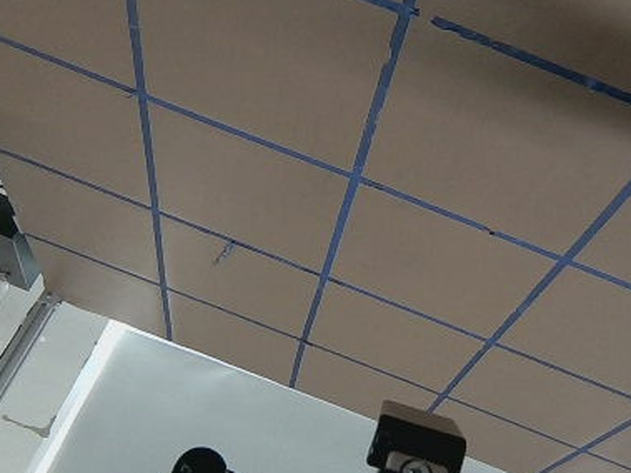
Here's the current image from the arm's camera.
(1) Which of the surface at (282, 333) and the surface at (365, 70) is at the front, depth-wise?
Solution: The nearer one is the surface at (365, 70).
(2) distance camera the surface at (283, 85)
Give it in centimetres. A rough figure will do.
Solution: Depth: 73 cm.
(3) Would you say the surface at (188, 219) sits under 200 cm away from the camera? True or false?
Solution: True
(4) Give the depth of the surface at (127, 154) relative to the camera. Give it in centimetres. A rough figure will do.
Solution: It's 94 cm away.
(5) Could you work out the distance between the surface at (127, 154) and the surface at (282, 333) (centimetres)? A rough figure will do.
Solution: 43 cm
